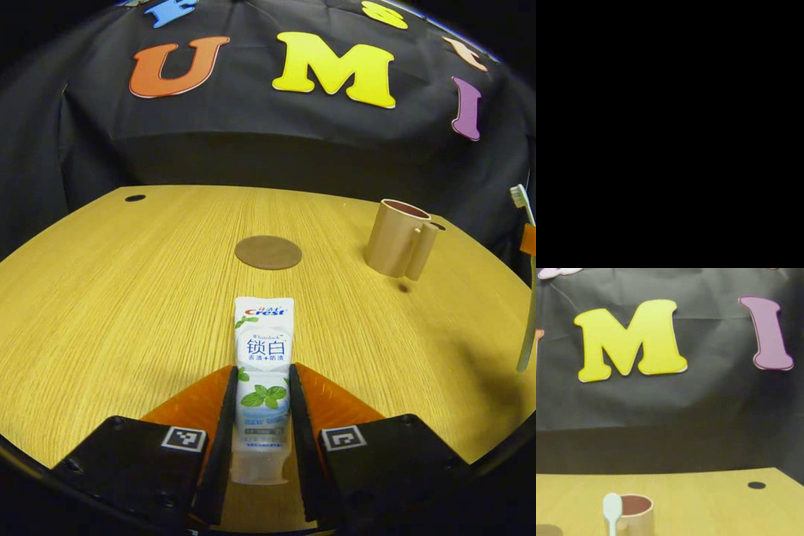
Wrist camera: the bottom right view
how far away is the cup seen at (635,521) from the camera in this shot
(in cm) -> 25.1 cm
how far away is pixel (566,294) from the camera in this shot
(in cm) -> 73.3 cm
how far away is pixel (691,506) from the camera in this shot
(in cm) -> 45.6 cm
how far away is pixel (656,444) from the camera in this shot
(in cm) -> 68.5 cm
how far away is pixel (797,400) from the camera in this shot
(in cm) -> 67.3 cm
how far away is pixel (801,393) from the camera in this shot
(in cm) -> 67.0 cm
